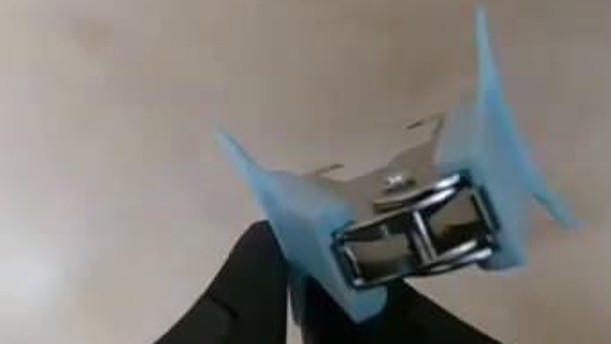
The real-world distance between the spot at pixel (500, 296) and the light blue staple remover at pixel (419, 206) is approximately 7.8 centimeters.
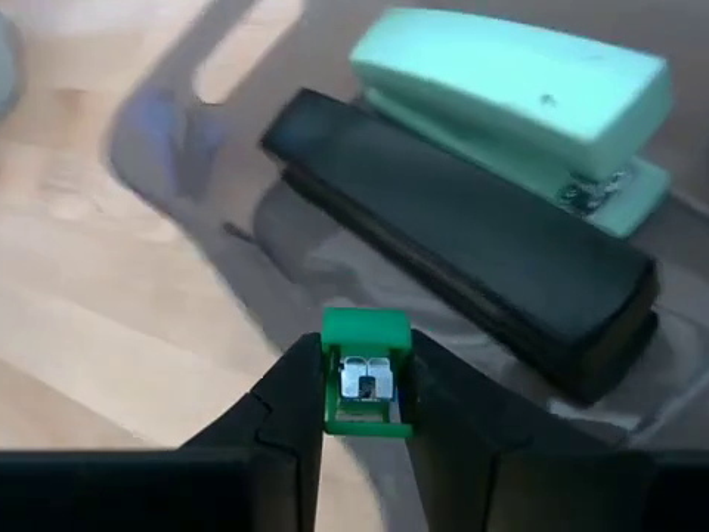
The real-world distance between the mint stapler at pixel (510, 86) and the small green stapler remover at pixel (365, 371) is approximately 9.5 centimeters.
